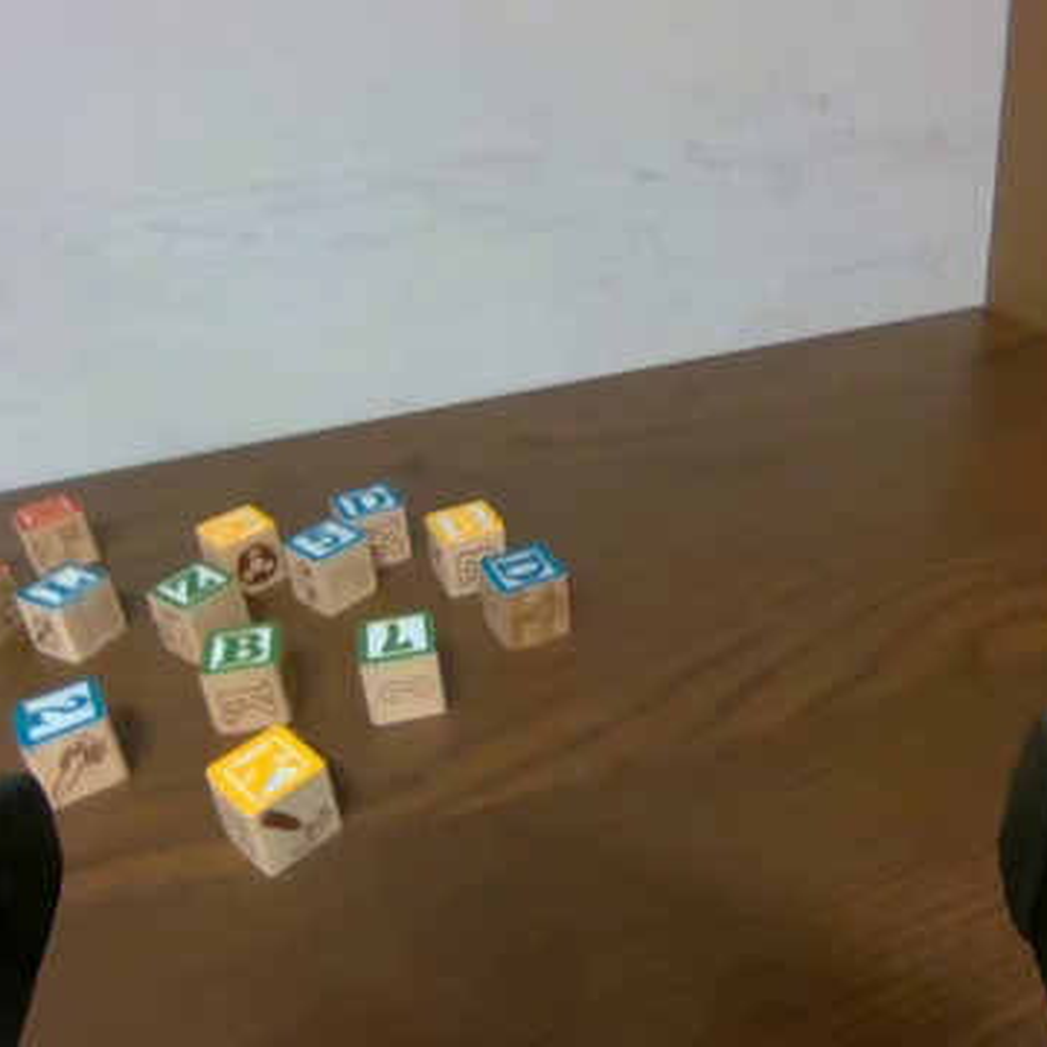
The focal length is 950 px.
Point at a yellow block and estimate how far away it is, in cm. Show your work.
Position in the image: (274, 760)
Edges: (226, 794), (301, 744)
Size in the image = sqrt((301 - 226)**2 + (794 - 744)**2) = 90 px
Physical size ~ 2.8 cm
Distance from the camera = focal length * physical size / size in the image = 950 * 2.8 / 90 = 29.6 cm
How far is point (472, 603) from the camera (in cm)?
43.5
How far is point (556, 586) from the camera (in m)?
0.394
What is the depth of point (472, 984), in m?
0.268
